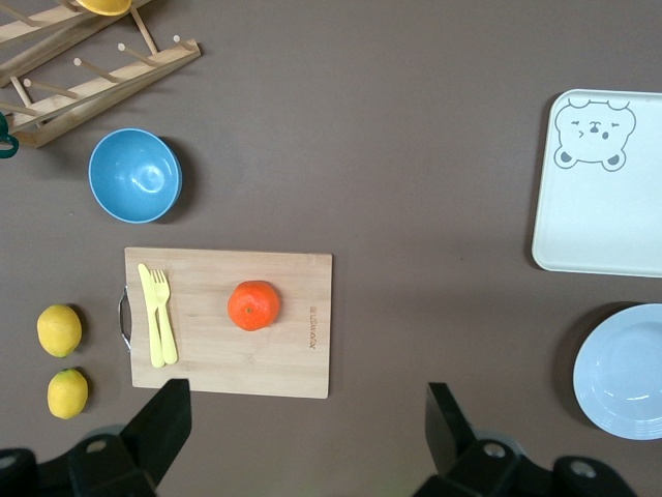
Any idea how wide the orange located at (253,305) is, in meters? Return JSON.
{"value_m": 0.079}

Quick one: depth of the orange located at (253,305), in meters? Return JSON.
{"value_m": 0.575}

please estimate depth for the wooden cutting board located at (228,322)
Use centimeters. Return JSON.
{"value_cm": 64.2}

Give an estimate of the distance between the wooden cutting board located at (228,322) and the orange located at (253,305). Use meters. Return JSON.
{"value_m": 0.094}

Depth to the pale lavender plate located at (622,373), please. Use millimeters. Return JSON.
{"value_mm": 630}

